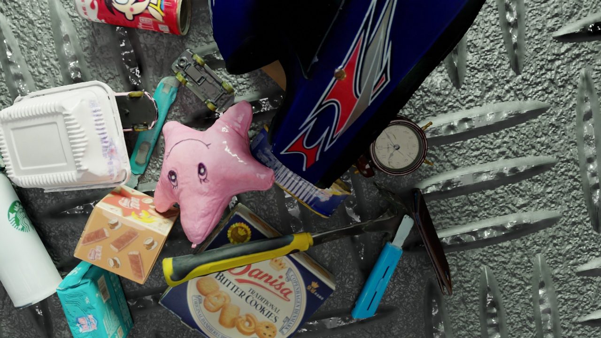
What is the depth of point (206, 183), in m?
0.498
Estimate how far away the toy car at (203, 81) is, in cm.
57.5
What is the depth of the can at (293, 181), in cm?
57.7
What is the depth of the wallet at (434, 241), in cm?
58.2
